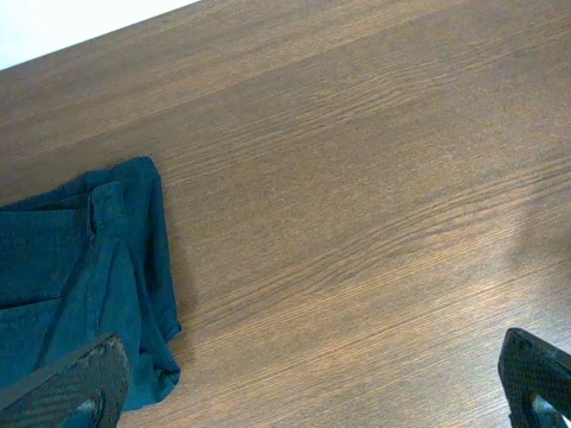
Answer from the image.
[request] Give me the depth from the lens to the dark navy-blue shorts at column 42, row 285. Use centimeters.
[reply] Around 40.4 cm
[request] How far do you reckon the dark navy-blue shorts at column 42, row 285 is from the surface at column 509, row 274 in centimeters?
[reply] Around 47.5 cm
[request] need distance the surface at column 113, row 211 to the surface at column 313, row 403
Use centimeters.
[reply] Around 27.1 cm
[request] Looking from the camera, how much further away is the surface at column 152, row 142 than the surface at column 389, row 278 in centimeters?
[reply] Around 8.5 cm
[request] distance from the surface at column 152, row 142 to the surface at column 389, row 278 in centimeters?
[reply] Around 32.2 cm
